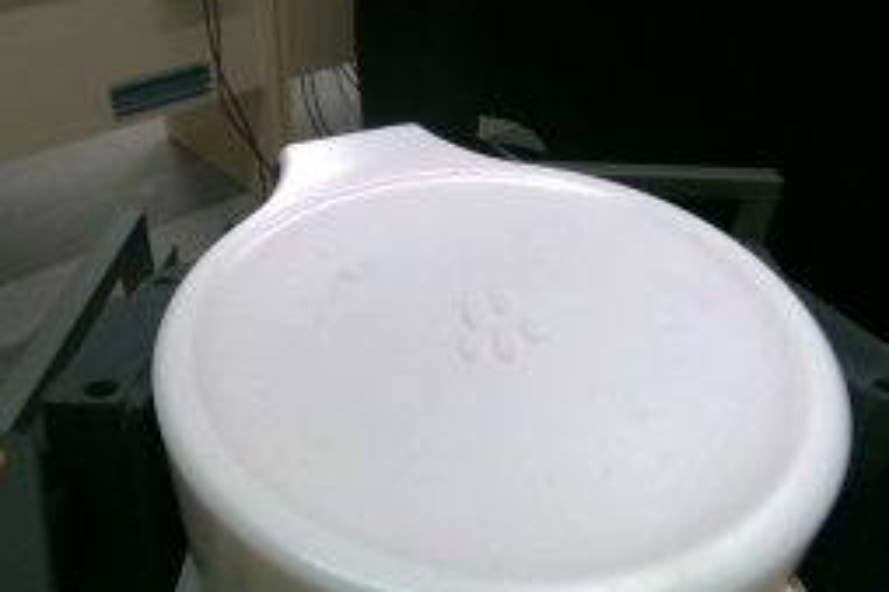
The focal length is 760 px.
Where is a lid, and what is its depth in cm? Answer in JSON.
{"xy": [502, 369], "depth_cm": 7.3}
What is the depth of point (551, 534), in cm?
5.8
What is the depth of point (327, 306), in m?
0.081
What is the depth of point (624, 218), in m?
0.090
